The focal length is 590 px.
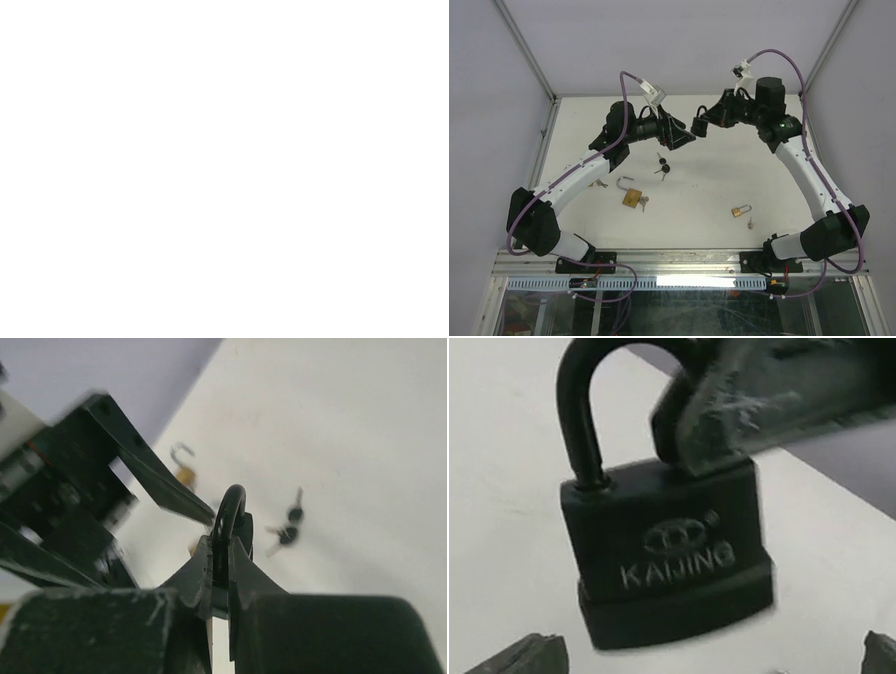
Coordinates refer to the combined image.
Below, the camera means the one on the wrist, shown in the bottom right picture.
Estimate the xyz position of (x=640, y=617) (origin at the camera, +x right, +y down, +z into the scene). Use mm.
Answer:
(-9, 31, 162)

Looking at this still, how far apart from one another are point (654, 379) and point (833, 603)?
0.333 meters

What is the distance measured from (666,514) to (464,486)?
0.406m

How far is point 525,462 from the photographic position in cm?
56.2

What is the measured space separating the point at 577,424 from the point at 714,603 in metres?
0.060

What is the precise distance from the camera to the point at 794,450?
2.546 ft

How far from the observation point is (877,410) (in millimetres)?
162

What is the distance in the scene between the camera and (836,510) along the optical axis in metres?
0.688

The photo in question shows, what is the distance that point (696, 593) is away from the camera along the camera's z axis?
0.162 metres

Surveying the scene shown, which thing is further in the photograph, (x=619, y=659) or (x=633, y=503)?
(x=619, y=659)

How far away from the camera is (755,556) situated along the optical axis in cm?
16.4

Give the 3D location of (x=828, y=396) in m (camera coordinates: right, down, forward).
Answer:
(0.041, -0.029, 0.157)

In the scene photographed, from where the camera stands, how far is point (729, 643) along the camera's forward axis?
20.19 inches

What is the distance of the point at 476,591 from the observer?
0.460 metres

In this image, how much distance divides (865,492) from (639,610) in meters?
0.667

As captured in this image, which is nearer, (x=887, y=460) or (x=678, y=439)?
(x=678, y=439)

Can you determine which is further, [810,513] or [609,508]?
[810,513]
